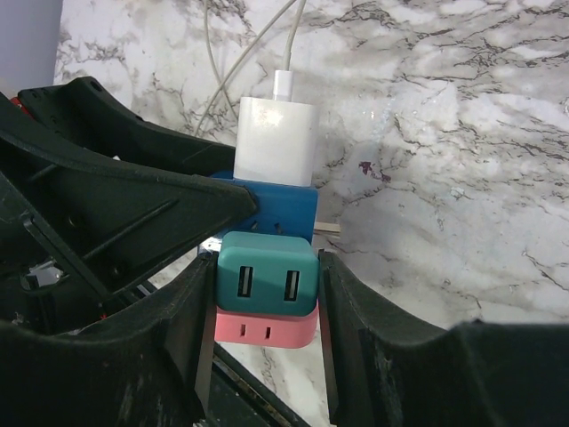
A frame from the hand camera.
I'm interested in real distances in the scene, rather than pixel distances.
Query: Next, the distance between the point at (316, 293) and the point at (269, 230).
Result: 5.4 centimeters
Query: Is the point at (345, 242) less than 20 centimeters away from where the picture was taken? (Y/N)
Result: N
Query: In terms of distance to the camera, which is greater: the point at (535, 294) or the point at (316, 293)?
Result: The point at (535, 294)
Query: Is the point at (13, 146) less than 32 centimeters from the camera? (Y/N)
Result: Y
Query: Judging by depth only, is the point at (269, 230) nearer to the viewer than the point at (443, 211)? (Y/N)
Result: Y
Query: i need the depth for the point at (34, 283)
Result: 39.4 centimeters
